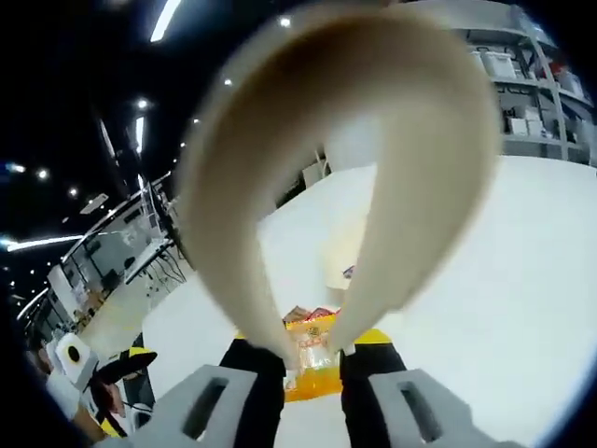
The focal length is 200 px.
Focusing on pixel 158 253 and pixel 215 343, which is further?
pixel 158 253

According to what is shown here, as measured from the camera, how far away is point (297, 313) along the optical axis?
0.920 feet

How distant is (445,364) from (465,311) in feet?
0.254

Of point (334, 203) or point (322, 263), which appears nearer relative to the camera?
point (322, 263)

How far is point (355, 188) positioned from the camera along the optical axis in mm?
748

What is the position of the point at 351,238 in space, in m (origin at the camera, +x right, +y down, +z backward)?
(0.088, 0.012, -0.407)

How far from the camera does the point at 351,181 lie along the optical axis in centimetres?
84.8

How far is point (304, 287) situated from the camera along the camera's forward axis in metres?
0.352

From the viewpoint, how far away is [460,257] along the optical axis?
0.832ft

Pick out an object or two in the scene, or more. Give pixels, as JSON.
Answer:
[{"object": "small orange-and-red packet", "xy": [312, 340]}]

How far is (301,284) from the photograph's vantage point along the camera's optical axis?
1.185ft

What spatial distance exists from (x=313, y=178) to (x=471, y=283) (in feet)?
8.204

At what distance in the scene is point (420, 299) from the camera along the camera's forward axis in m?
0.231

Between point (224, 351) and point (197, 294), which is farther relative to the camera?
point (197, 294)

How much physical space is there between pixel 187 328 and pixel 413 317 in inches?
17.51

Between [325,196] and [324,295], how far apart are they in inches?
20.98

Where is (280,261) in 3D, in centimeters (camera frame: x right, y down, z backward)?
(-6.9, 7.0, -46.3)

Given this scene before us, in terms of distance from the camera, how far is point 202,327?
13.13 inches
